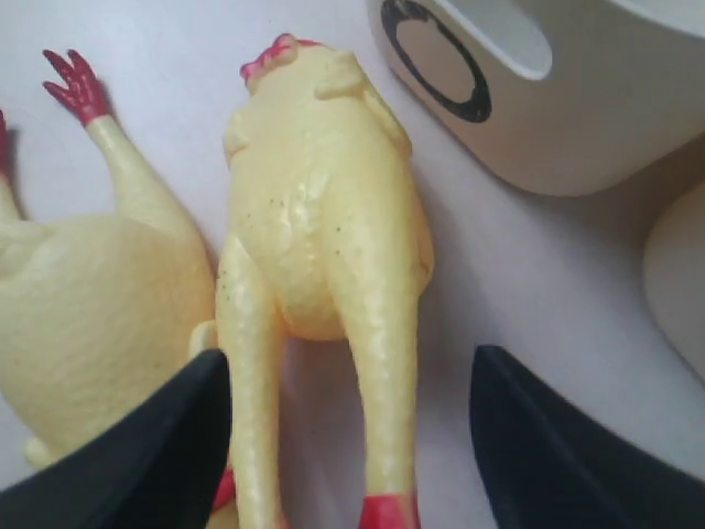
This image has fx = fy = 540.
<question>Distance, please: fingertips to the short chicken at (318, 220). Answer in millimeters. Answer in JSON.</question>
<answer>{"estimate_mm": 74}</answer>
